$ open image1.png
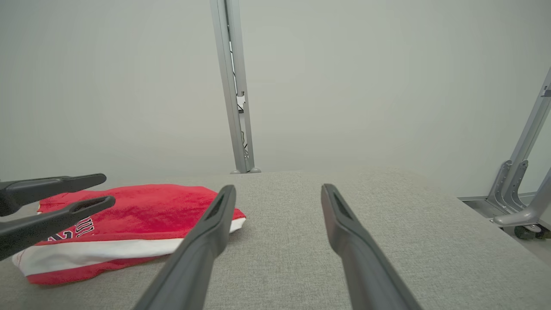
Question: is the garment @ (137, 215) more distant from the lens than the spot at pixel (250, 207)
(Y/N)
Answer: N

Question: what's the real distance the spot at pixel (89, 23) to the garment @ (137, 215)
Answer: 651 mm

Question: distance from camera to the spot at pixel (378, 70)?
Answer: 640 mm

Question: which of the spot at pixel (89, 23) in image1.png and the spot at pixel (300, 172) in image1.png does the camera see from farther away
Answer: the spot at pixel (89, 23) in image1.png

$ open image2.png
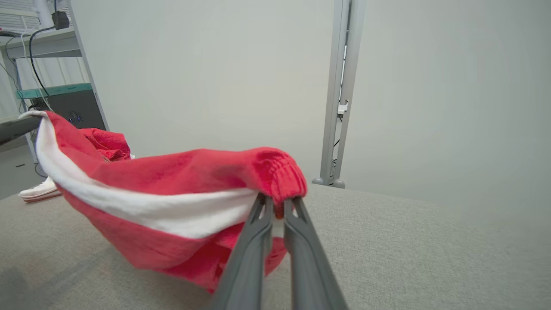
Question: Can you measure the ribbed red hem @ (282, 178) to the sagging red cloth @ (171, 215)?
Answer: 74 mm

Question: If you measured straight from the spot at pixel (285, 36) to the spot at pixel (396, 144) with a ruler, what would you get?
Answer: 455 mm

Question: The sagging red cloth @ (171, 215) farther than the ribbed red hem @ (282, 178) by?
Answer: 29 mm

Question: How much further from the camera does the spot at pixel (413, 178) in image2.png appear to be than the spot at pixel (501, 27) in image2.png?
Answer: 197 mm

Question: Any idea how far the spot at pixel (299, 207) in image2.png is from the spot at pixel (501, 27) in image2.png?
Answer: 717 mm

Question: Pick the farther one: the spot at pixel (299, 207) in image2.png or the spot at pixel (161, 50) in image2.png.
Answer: the spot at pixel (161, 50) in image2.png

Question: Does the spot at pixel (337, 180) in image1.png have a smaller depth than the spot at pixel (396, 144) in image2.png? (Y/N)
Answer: Y

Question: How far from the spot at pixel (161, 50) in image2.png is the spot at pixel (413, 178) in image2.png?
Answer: 946 mm

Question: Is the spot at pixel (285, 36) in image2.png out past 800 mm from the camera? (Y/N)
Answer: N

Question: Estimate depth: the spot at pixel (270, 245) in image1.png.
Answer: 261 mm

